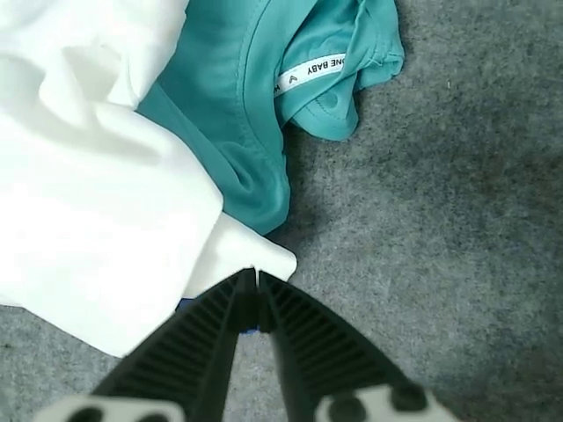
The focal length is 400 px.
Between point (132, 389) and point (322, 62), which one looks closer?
point (132, 389)

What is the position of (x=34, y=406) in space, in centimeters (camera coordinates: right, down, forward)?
(-18.4, 14.7, 29.6)

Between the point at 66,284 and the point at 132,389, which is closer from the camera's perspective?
the point at 132,389

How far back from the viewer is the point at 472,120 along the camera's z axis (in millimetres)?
233

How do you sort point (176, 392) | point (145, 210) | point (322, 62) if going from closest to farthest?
point (176, 392), point (145, 210), point (322, 62)

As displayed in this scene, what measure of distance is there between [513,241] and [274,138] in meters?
0.150

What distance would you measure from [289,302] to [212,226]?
0.064 meters

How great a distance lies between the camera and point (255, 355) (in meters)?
0.261

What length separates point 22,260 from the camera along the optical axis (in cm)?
18.1

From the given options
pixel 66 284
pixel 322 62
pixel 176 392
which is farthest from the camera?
pixel 322 62

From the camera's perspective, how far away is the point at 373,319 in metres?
0.244

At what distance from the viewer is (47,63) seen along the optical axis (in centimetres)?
17.9

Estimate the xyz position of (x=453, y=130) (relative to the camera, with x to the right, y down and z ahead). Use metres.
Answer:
(0.102, -0.047, 0.235)

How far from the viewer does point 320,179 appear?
0.823 feet

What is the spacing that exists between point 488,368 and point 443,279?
5.7cm

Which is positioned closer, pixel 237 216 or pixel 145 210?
pixel 145 210

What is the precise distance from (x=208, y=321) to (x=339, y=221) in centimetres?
15.7

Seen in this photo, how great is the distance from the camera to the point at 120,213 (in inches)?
6.33

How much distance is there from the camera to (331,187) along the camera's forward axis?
25.0cm

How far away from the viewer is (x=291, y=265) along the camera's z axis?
0.202m

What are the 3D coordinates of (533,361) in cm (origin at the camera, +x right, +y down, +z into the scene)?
(14.5, 8.6, 22.7)

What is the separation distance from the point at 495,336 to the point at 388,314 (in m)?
0.061

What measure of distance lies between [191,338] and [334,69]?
0.172 metres
